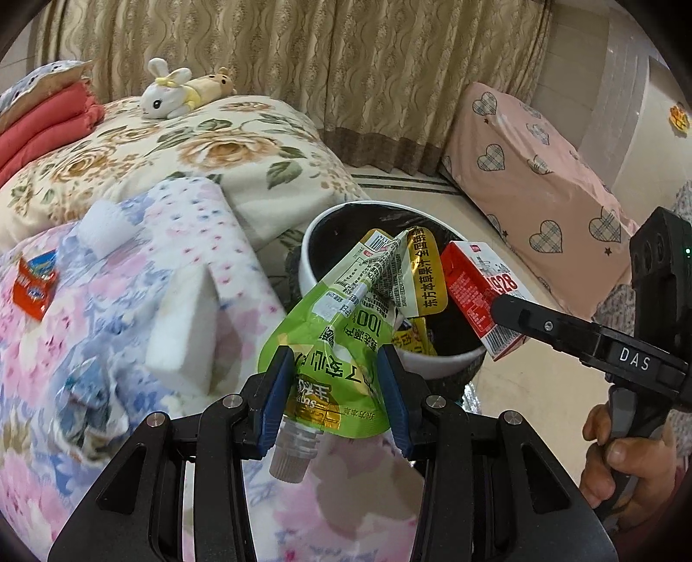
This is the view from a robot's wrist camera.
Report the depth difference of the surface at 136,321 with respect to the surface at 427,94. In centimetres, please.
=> -112.2 cm
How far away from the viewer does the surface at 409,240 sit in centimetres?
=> 13.2 cm
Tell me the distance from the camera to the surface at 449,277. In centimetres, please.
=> 18.0 cm
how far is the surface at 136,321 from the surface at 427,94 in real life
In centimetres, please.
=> 183.6 cm
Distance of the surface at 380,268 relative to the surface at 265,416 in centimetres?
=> 8.0 cm
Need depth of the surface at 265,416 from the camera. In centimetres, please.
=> 7.2 cm
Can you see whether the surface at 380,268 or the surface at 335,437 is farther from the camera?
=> the surface at 335,437
